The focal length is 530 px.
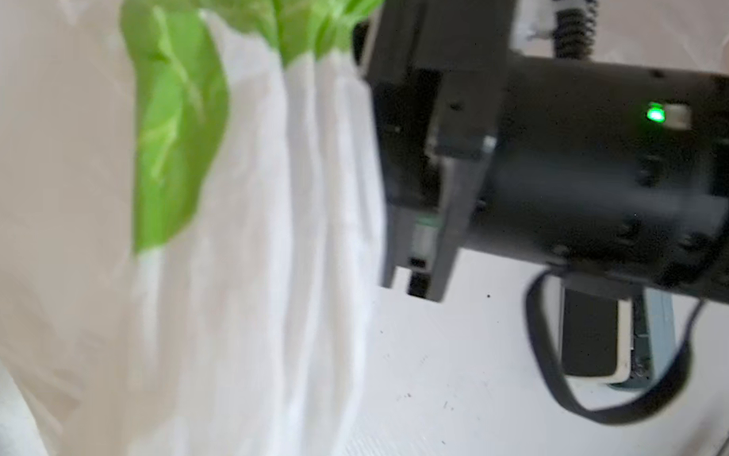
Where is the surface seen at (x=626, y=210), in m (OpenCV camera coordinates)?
(0.058, -0.004, 0.147)

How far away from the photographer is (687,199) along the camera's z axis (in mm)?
144

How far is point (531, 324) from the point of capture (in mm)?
405

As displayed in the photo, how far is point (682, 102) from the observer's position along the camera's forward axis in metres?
0.15

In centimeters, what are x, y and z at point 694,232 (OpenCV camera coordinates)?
(7.2, 0.1, 14.8)

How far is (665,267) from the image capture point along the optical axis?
15.4cm

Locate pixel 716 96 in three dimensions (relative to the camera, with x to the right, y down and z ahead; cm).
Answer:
(7.7, -2.8, 15.1)

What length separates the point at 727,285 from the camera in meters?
0.15

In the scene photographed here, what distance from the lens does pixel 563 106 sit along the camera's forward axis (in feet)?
0.48

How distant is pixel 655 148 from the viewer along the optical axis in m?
0.14

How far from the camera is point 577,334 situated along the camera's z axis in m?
0.41

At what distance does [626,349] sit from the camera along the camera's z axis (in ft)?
1.28
